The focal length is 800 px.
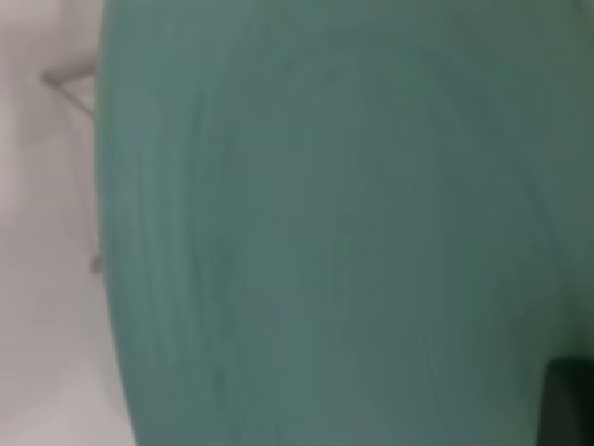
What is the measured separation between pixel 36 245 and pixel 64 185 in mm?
29

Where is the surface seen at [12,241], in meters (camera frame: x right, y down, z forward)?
(-0.123, 0.008, 0.352)

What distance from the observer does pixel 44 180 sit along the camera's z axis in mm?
353

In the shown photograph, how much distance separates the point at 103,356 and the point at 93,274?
4.0cm

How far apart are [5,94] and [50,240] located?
0.065m

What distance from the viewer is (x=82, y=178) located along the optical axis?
35.9 centimetres

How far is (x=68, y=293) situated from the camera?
1.201 feet

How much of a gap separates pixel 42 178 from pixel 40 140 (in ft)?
0.053

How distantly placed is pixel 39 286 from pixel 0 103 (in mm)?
81

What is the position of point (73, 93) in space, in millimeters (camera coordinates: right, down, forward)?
(-97, -56, 350)

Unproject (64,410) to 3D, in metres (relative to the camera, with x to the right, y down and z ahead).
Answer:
(-0.108, 0.087, 0.376)

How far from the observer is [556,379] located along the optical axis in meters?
0.119

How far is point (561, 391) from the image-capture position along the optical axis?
0.115 metres

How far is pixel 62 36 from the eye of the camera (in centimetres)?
34.5

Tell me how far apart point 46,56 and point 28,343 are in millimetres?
127

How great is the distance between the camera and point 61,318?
1.205ft

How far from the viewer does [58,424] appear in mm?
376

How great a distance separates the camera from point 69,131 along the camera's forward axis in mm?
353
